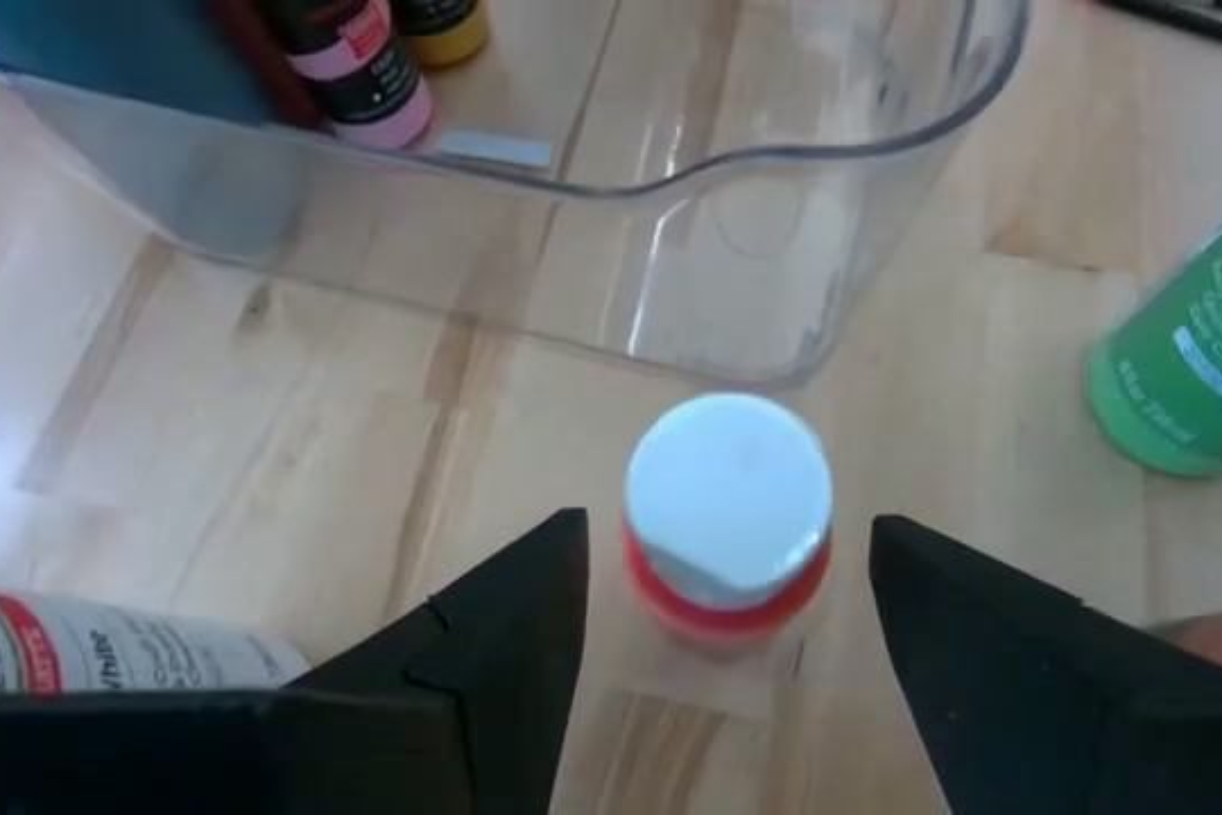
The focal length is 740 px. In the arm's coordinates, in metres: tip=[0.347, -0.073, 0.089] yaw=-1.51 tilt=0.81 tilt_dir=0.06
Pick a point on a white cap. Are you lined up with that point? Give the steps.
White cap: at (727, 485)
Going straight down, the gripper lands at: (732, 542)
Offset right in the image: about -0.003 m
Offset up in the image: about 0.002 m
Image right, in the arm's axes = (cos(yaw), sin(yaw)) = (cos(-1.51), sin(-1.51)) = (0.061, -0.998)
Image up, in the arm's axes = (-sin(yaw), cos(yaw)) = (0.998, 0.061)
Move = offset right * image right + offset up * image up = -0.003 * (0.061, -0.998) + 0.002 * (0.998, 0.061) = (0.002, 0.003) m
Goal = tip + move = (0.347, -0.073) + (0.002, 0.003) = (0.349, -0.070) m
Length of the move = sqrt(0.002^2 + 0.003^2) = 0.004 m
Lined up (within 0.02 m)? 0.004 < 0.02, so yes
